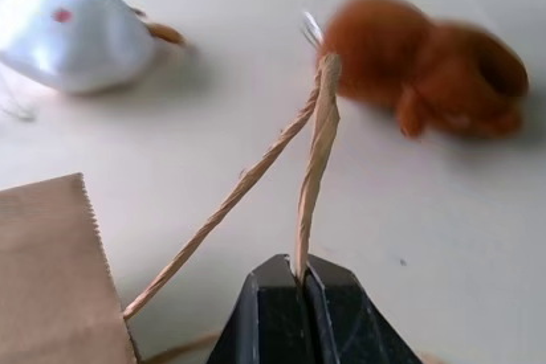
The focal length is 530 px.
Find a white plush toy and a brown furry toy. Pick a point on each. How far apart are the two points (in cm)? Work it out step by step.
White plush toy: at (64, 32), depth ~ 25.8 cm
Brown furry toy: at (447, 78), depth ~ 22.7 cm
Offset across the image ~ 18.1 cm
Depth offset = 25.8 - 22.7 = 3.1 cm
Distance = sqrt(offset across the image**2 + depth offset**2) = sqrt(18.1**2 + 3.1**2) = 18.4 cm
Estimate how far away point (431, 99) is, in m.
0.233
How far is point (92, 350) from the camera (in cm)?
13.9
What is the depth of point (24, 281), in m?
0.155
